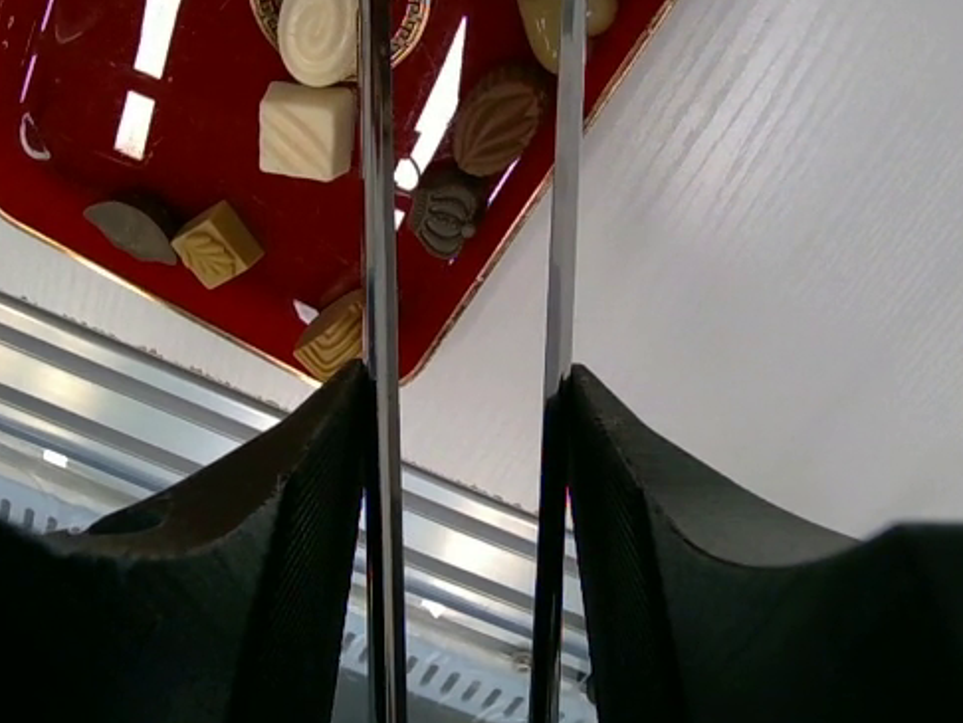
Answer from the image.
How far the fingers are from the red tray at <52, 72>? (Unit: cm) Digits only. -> 18.6
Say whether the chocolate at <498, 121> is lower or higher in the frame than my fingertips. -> higher
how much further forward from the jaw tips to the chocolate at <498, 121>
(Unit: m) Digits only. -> 0.099
